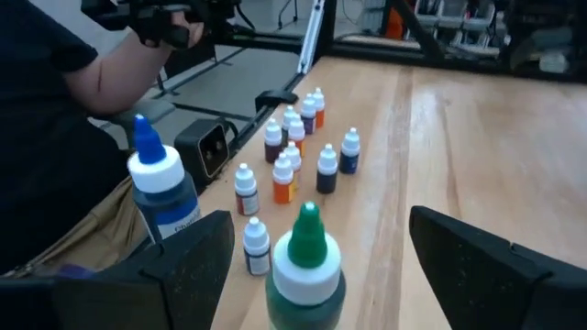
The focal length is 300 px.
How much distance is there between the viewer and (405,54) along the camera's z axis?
1.895 ft

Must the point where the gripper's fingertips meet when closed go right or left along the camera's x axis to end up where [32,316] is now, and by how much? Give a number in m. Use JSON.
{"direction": "left", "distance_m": 0.043}

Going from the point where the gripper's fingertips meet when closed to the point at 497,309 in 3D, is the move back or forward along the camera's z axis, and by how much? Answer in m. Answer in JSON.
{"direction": "back", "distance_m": 0.042}

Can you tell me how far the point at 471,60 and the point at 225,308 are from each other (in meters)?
0.586

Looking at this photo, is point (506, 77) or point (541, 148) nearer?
point (541, 148)

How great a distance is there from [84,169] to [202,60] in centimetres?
275.5

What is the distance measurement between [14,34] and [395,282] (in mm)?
636

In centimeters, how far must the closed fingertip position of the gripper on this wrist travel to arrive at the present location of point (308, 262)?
1.8

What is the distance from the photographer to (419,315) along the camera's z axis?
0.191 metres

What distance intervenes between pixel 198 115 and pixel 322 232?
2.161 m

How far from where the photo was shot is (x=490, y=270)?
69mm

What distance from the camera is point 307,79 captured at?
0.520m

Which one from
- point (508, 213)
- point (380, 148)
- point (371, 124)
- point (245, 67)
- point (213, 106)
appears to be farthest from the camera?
point (245, 67)

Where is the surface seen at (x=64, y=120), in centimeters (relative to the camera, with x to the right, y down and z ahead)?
(-39.7, -8.1, 50.7)

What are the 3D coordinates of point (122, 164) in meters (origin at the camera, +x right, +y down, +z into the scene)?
(-0.358, -0.006, 0.612)

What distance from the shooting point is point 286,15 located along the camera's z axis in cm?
459.0

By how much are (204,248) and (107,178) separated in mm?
584

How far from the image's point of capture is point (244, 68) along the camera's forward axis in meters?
2.889

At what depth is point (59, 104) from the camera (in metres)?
0.511

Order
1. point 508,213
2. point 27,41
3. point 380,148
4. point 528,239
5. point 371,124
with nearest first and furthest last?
1. point 528,239
2. point 508,213
3. point 380,148
4. point 371,124
5. point 27,41

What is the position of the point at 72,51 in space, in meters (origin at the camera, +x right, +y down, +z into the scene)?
(-0.423, -0.220, 0.560)

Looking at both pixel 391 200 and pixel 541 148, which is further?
pixel 541 148

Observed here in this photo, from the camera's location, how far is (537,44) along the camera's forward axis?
0.307 m

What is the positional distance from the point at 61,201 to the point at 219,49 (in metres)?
3.024

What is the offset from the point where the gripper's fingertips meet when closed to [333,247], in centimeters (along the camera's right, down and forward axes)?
(0.5, 1.3, 0.9)

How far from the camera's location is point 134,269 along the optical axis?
6.2 cm

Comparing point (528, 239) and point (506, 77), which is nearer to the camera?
point (528, 239)
